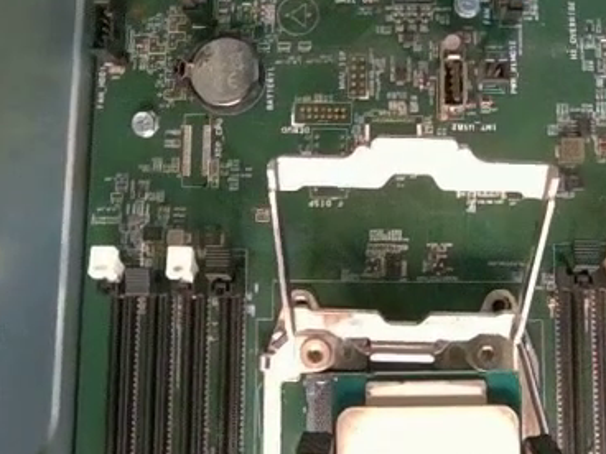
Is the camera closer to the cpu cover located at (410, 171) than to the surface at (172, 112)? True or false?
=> True
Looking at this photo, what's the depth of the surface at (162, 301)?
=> 187 millimeters
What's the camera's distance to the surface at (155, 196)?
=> 194 millimeters
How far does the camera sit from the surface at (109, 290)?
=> 181 millimeters
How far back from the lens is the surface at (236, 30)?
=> 193 millimeters
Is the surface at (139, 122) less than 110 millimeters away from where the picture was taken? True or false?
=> False
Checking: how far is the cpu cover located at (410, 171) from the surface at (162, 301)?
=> 87 millimeters
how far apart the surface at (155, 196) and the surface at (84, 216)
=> 22 millimeters
